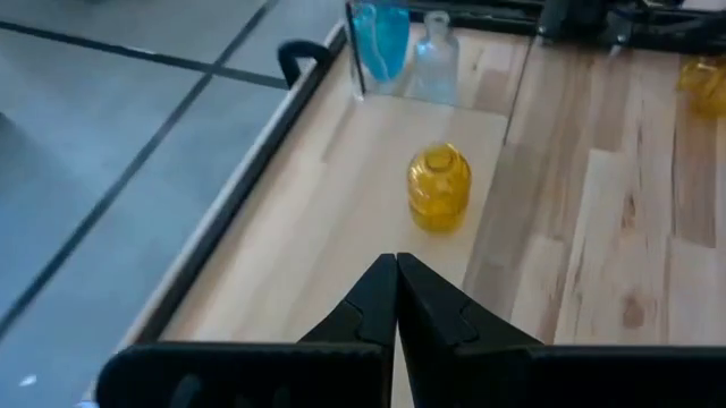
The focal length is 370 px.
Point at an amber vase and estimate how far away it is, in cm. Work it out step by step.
Position in the image: (439, 187)
Opposite edges: (407, 188), (470, 188)
Size in pixels = 470 - 407 = 63 px
Physical size ≈ 5.9 cm
Distance = focal length · physical size / size in pixels = 370 · 5.9 / 63 = 34.7 cm
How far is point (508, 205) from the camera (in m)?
0.448
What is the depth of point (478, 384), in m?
0.050
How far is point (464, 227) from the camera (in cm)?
39.4
